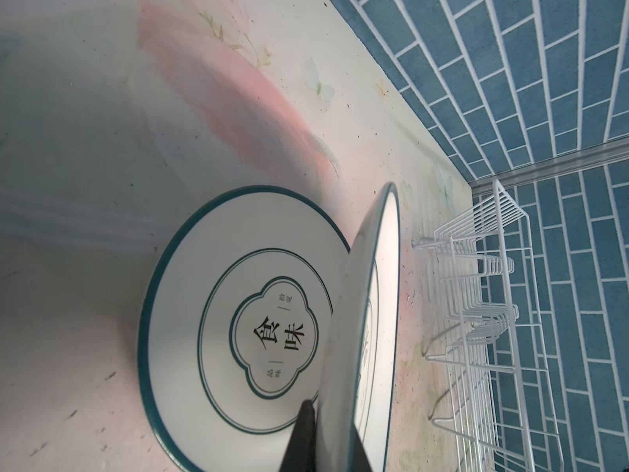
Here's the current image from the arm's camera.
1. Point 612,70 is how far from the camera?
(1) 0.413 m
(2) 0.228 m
(1) 0.413 m
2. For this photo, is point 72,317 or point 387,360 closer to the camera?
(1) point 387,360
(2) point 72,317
(2) point 72,317
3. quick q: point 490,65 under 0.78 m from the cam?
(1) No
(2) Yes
(2) Yes
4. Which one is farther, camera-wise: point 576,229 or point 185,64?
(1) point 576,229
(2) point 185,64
(1) point 576,229
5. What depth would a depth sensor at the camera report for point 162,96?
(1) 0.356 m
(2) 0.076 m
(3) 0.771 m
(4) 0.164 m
(4) 0.164 m
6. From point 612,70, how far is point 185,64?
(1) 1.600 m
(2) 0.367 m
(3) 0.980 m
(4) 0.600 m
(4) 0.600 m
